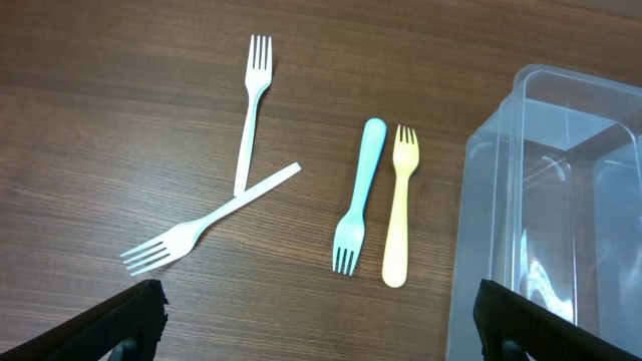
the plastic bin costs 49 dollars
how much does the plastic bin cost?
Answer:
49 dollars
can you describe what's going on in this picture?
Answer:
a few plastic forks, two white, one light blue and one pale yellow, are lying on a dark wooden surface. a clear plastic bin sits on the right side, and the black gripper fingers show at the bottom corners.
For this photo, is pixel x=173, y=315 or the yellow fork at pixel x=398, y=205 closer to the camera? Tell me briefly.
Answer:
Pixel x=173, y=315 is closest.
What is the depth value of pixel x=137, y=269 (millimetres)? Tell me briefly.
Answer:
I'd say 273 millimetres.
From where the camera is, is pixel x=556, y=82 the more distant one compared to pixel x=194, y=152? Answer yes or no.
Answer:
No
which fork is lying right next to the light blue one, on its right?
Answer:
the pale yellow fork
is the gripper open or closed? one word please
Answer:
open
